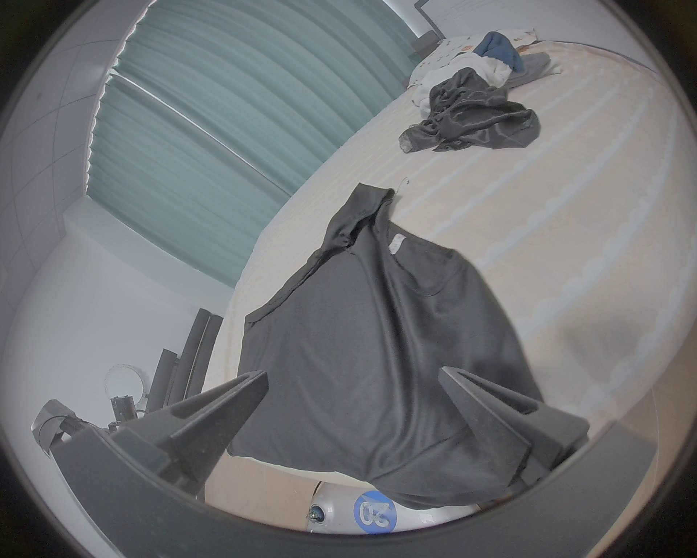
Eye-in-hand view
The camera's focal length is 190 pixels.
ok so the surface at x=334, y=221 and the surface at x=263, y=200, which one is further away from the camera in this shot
Of the surface at x=334, y=221 and the surface at x=263, y=200, the one farther from the camera is the surface at x=263, y=200.
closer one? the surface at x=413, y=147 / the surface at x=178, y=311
Looking at the surface at x=413, y=147 and the surface at x=178, y=311, the camera sits closer to the surface at x=413, y=147.
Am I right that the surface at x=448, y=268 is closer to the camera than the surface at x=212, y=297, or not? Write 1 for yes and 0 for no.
1
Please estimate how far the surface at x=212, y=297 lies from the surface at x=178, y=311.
Taking depth into account, the surface at x=212, y=297 and the surface at x=178, y=311 are 48.9 cm apart.
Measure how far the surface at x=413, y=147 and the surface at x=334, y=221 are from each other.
The distance of the surface at x=413, y=147 from the surface at x=334, y=221 is about 24.6 cm.
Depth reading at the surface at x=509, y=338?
The surface at x=509, y=338 appears at a camera distance of 11.0 cm.
